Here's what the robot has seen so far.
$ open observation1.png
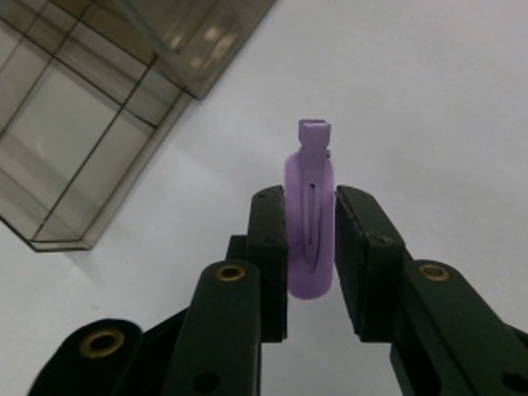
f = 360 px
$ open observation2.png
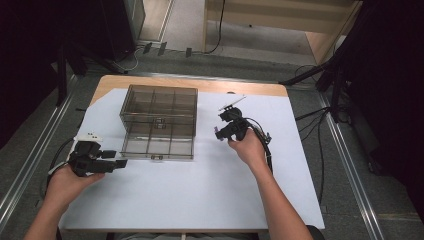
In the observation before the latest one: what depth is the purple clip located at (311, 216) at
8.8 cm
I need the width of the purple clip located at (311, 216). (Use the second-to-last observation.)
1.2 cm
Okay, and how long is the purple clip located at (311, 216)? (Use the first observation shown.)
4.4 cm
